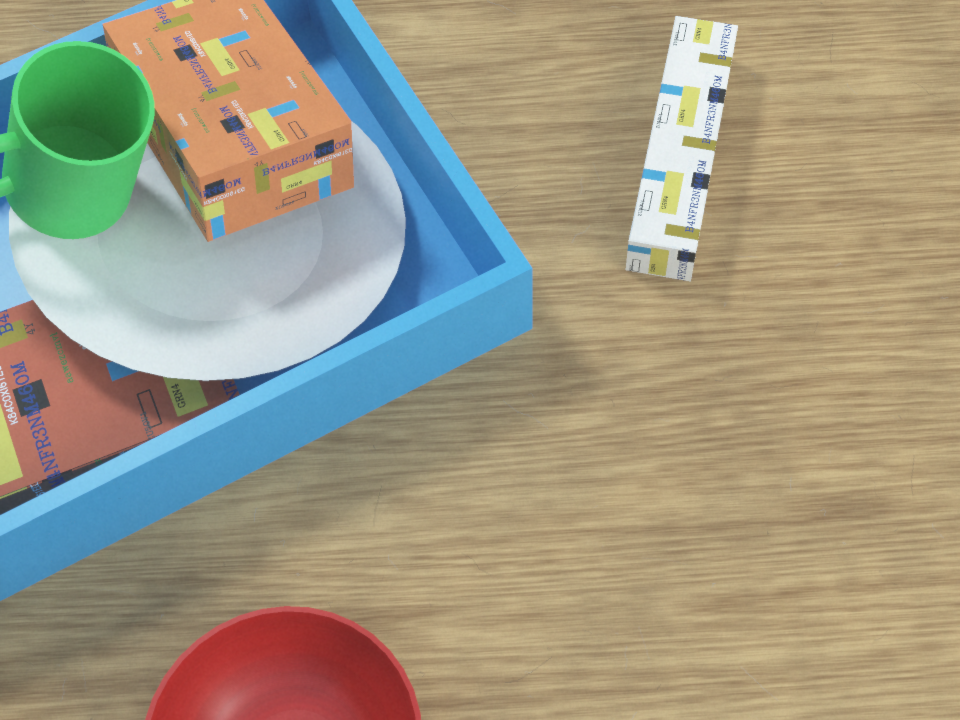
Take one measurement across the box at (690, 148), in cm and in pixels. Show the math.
Physical size ≈ 4.2 cm
Edge pixels: (649, 141), (714, 153)
Size in the image = √((714 − 649)² + (153 − 141)²) = 66 px
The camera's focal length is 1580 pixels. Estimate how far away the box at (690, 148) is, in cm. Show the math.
Depth = focal length × physical size ÷ size in the image = 1580 × 4.2 ÷ 66 = 100.5 cm
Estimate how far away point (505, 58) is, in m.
1.091
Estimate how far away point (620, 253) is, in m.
1.017
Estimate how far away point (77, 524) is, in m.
0.894
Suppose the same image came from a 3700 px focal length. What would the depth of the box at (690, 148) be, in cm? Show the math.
Depth = focal length × physical size ÷ size in the image = 3700 × 4.2 ÷ 66 = 235.5 cm
